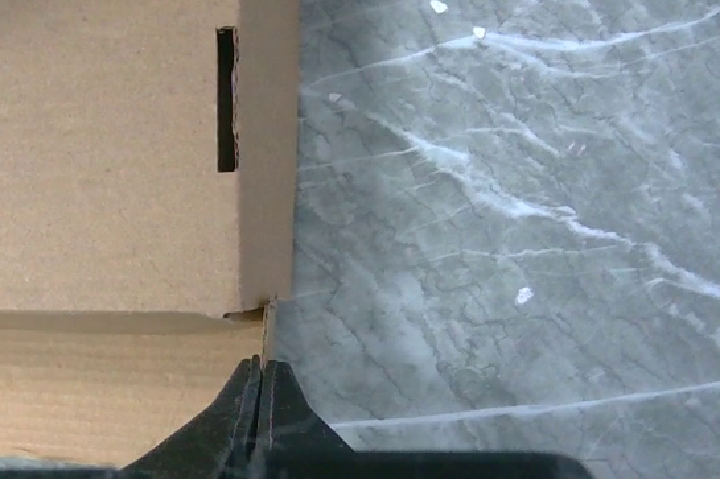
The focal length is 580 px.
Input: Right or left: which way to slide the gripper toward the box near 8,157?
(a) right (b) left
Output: (b) left
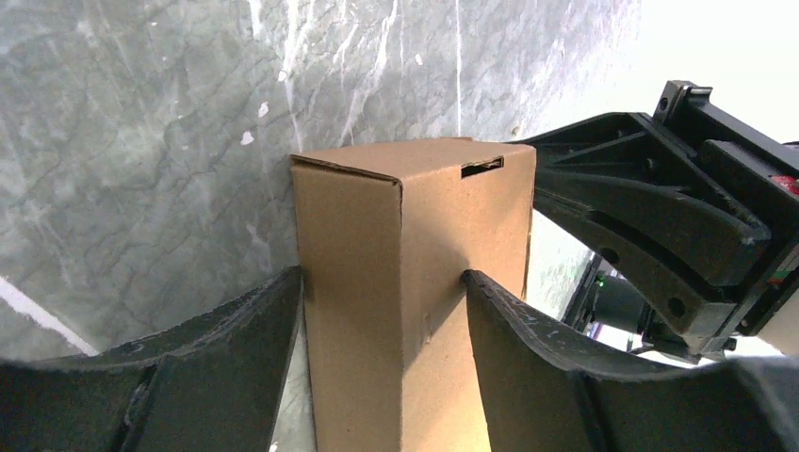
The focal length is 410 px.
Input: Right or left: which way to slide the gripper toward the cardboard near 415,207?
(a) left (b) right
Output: (b) right
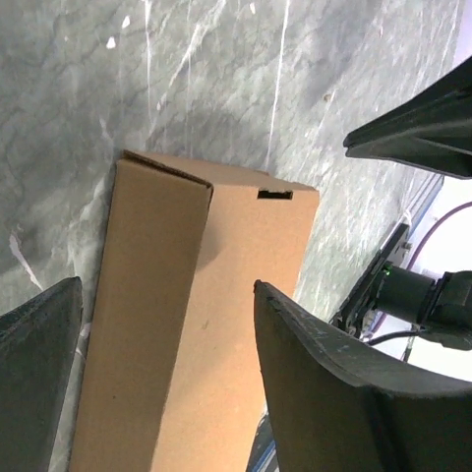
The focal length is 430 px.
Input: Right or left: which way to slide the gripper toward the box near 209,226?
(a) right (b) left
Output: (a) right
